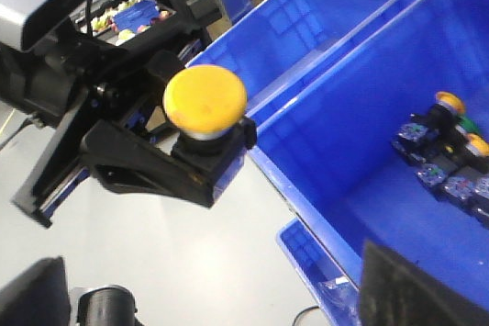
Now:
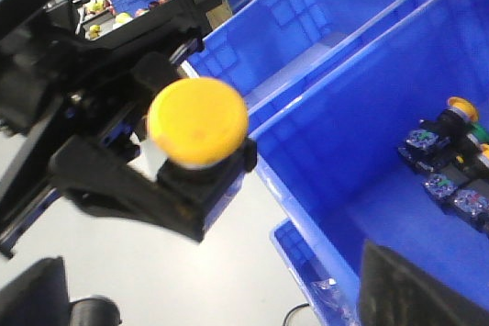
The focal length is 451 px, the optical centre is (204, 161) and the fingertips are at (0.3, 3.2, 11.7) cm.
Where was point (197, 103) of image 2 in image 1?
[204, 84]
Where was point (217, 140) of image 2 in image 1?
[221, 113]
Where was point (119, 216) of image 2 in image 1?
[141, 191]
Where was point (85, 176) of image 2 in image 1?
[112, 153]
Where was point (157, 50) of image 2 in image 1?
[166, 48]
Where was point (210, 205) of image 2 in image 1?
[218, 173]
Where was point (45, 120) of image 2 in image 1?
[75, 109]
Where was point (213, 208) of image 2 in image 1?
[220, 177]
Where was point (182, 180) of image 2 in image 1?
[192, 153]
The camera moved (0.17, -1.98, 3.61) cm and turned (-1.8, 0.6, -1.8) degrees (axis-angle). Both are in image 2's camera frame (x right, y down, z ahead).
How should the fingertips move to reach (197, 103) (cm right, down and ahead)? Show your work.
Match in image 1: (204, 84)
Lens distortion: small
Without the rotation = (204, 84) rotated by (1.8, -0.6, 1.8) degrees = (202, 69)
Shift in y = 69 - 103 = -34 px
Pixels from centre = 69 - 161 = -92 px
Depth = (focal length * move down - pixels from centre * move ahead) / shift = (451 * (-1.98) - (-92) * 3.61) / (-34) = (-892.98 - (-332.12)) / (-34) = -560.86 / (-34) = 16.5 cm
Right of the camera = (x - centre x) * depth / focal length = (197 - 204) * 16.5 / 451 = -0.3 cm
Down from the camera = (y - centre y) * depth / focal length = (103 - 161) * 16.5 / 451 = -2.1 cm
Offset = (right, down, depth) - fingertips = (-0.3, -2.1, 16.5) - (0.3, 3.2, 11.7) = (-0.6, -5.3, 4.8) cm
If I closed now, would that point be between the fingertips? no
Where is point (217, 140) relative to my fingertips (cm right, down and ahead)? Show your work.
Match in image 1: (221, 113)
Lens distortion: small
Without the rotation = (221, 113) rotated by (1.8, -0.6, 1.8) degrees = (218, 99)
Shift in y = 99 - 140 = -41 px
Pixels from centre = 99 - 161 = -62 px
Depth = (focal length * move down - pixels from centre * move ahead) / shift = (451 * (-1.98) - (-62) * 3.61) / (-41) = (-892.98 - (-223.82)) / (-41) = -669.16 / (-41) = 16.3 cm
Right of the camera = (x - centre x) * depth / focal length = (217 - 204) * 16.3 / 451 = 0.5 cm
Down from the camera = (y - centre y) * depth / focal length = (140 - 161) * 16.3 / 451 = -0.8 cm
Offset = (right, down, depth) - fingertips = (0.5, -0.8, 16.3) - (0.3, 3.2, 11.7) = (0.2, -4.0, 4.6) cm
If I closed now, would that point be between the fingertips? no
